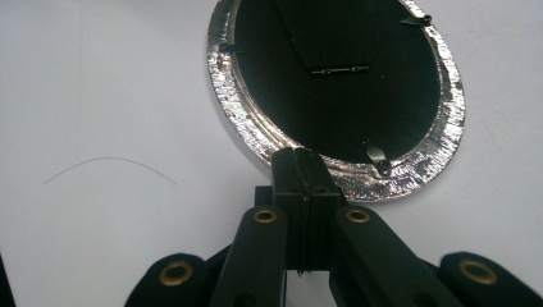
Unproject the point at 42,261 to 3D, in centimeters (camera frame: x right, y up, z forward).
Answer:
(-8.0, -3.8, 9.7)

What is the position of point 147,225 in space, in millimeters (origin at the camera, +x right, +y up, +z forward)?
(-46, -27, 105)

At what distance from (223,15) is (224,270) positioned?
5.64 inches

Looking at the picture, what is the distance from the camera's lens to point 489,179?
11.7 centimetres

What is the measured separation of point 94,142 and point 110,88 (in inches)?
1.26

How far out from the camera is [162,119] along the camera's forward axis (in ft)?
0.424

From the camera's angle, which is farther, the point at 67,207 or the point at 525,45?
the point at 525,45

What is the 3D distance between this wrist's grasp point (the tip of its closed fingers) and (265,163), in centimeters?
1.3

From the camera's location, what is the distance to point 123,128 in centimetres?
12.6

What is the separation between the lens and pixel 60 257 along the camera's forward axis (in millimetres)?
98

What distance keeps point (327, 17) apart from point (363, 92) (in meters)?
0.054

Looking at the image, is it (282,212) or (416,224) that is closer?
(282,212)

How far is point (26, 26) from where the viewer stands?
0.161 m

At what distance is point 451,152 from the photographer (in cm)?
12.2

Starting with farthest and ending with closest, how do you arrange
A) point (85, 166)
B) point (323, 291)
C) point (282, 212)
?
point (85, 166) > point (323, 291) > point (282, 212)

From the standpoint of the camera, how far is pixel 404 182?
114mm

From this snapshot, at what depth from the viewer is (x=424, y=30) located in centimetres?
15.5

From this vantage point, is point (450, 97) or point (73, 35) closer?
point (450, 97)

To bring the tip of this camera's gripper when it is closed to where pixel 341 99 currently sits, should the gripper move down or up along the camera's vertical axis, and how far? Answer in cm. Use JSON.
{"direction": "up", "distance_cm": 3.2}

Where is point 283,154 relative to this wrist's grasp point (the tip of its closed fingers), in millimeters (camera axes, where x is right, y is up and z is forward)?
(-5, 6, -19)

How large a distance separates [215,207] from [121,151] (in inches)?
1.97

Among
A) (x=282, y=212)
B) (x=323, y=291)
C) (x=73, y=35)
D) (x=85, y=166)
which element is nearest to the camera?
(x=282, y=212)

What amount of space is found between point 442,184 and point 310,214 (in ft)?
0.250

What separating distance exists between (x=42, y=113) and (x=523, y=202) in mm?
214

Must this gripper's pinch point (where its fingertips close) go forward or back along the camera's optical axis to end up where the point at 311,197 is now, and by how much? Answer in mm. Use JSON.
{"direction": "back", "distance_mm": 42}

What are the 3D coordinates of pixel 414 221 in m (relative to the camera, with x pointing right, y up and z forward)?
(0.056, -0.027, 0.108)

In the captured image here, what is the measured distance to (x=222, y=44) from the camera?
0.145m
